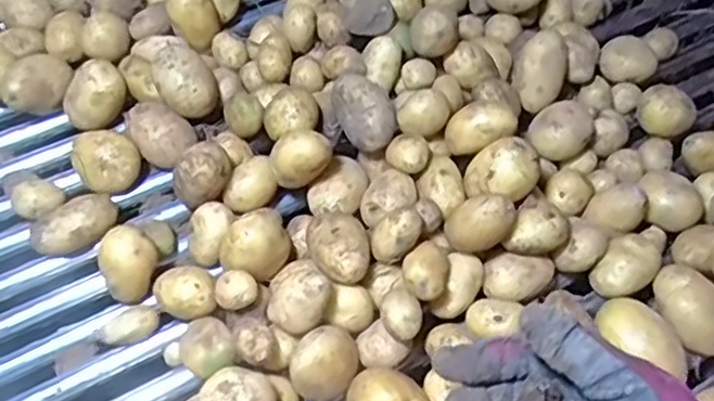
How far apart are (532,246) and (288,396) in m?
0.195

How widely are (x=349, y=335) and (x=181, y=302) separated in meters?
0.113

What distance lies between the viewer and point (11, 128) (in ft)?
1.799

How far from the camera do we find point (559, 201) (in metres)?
0.520

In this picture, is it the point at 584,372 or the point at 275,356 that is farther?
the point at 275,356

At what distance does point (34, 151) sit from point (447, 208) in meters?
0.332

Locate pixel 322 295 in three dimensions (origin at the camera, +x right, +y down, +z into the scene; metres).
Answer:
(-0.022, 0.060, 0.433)

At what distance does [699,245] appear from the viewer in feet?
1.667

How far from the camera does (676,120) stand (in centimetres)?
55.7

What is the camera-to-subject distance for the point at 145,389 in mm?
461

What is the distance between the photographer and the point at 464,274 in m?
0.483

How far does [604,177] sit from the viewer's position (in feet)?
1.793

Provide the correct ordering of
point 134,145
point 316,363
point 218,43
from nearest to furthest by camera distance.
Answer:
point 316,363 < point 134,145 < point 218,43

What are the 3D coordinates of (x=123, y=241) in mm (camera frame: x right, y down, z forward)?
(-156, 27, 459)

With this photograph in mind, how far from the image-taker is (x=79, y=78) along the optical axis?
52.5cm

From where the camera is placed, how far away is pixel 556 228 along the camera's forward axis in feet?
1.560

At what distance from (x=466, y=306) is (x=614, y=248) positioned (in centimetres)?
12.3

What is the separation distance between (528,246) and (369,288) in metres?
0.115

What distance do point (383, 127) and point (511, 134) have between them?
0.307 feet

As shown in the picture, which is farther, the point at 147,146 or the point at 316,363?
the point at 147,146

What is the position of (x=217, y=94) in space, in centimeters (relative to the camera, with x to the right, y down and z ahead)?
(-11.0, -8.4, 54.3)

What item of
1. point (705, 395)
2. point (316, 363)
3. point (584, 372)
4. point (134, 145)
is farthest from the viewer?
point (134, 145)

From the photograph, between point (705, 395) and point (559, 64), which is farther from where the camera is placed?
point (559, 64)
